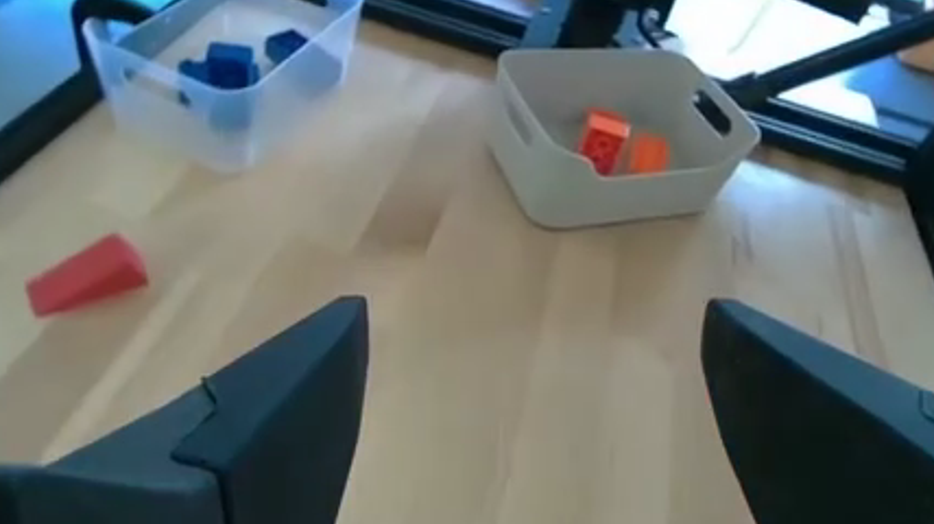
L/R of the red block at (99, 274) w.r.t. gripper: left
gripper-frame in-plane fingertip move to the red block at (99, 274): left: 24 cm, down: 13 cm
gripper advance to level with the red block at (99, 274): 31 cm
